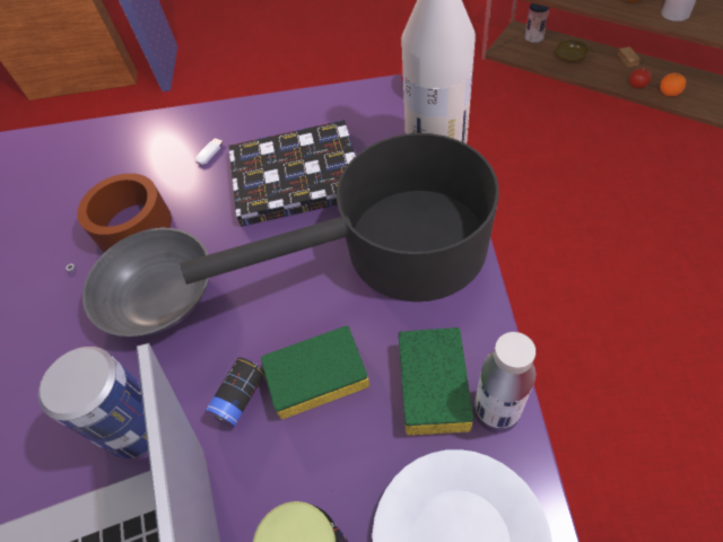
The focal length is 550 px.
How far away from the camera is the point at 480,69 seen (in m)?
1.91

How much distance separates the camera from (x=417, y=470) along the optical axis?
1.632 ft

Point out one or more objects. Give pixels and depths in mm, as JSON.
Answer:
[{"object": "plug", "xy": [208, 151], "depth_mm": 769}, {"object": "pot", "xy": [399, 213], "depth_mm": 680}, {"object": "battery", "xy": [235, 392], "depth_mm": 539}, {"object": "bowl", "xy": [144, 283], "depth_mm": 658}]

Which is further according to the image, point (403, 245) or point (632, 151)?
point (632, 151)

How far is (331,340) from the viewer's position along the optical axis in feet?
1.85

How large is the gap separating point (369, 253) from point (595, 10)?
4.791 feet

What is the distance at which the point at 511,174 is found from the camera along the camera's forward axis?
5.343ft

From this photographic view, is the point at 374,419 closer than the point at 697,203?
Yes

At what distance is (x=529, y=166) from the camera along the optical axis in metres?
1.64

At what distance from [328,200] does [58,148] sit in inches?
17.30

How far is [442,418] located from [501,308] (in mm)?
155

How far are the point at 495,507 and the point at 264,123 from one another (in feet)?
1.94

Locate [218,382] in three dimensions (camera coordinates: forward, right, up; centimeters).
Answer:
(58.1, -15.1, -11.8)

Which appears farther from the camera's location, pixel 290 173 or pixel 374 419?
pixel 290 173

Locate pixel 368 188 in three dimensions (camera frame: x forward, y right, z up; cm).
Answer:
(66.4, 0.9, 10.0)

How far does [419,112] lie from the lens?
61.5cm

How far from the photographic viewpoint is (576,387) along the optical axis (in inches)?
49.22

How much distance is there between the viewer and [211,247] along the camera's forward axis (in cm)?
68.4
